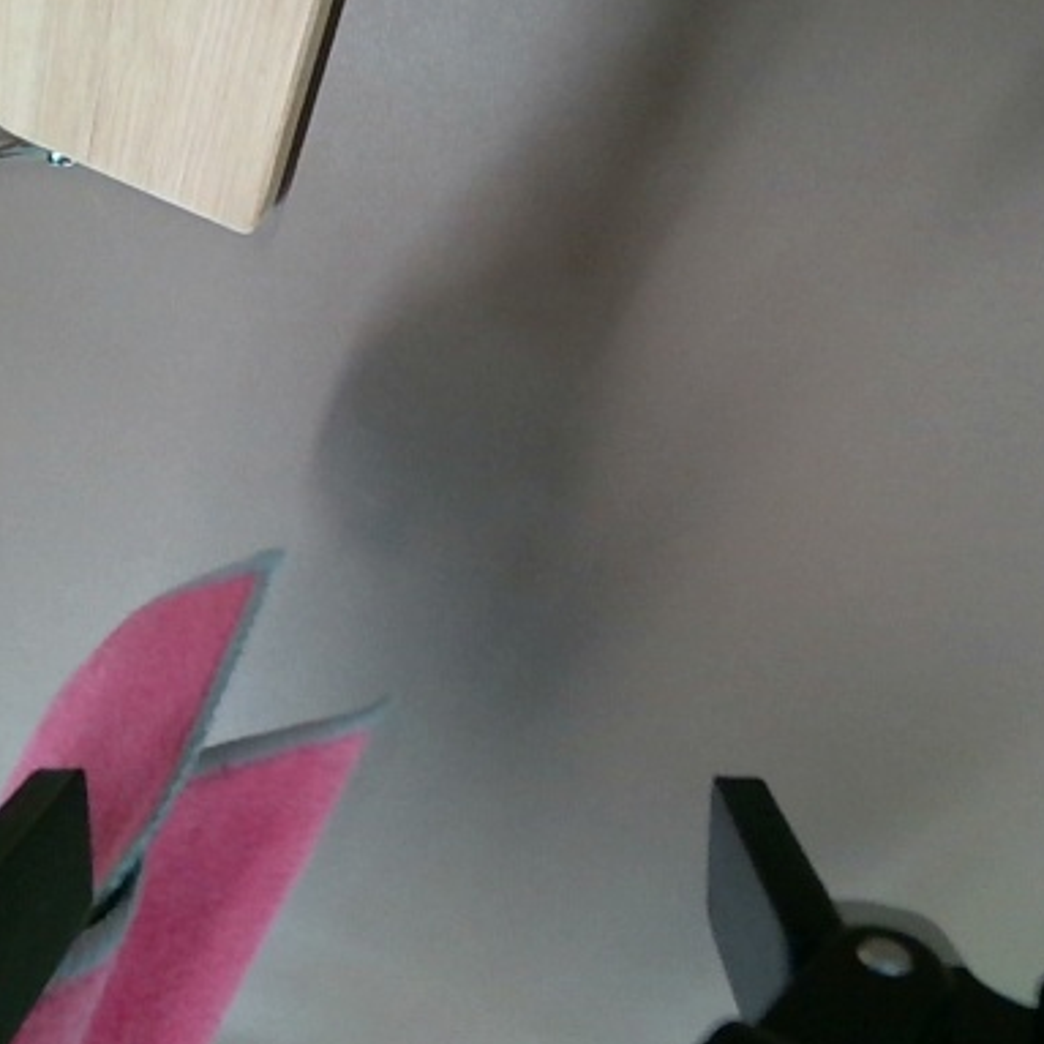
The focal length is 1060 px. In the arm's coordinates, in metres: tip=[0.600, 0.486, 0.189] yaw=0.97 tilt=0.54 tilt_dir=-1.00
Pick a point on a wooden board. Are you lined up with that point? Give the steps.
Wooden board: pixel (154, 61)
Where the gripper would land: (577, 258)
Error right in the image ~ -0.118 m
Error up in the image ~ 0.057 m
Image right, in the arm's axes = (cos(yaw), sin(yaw)) = (cos(0.97), sin(0.97)) = (0.565, 0.825)
Image up, in the arm's axes = (-sin(yaw), cos(yaw)) = (-0.825, 0.565)
Move = error right * image right + error up * image up = -0.118 * (0.565, 0.825) + 0.057 * (-0.825, 0.565) = (-0.114, -0.065) m
New position = tip + move = (0.600, 0.486) + (-0.114, -0.065) = (0.486, 0.421) m
Distance to move = sqrt((-0.114)**2 + (-0.065)**2) = 0.131 m
Lined up (within 0.02 m)? 0.131 >= 0.02, so no
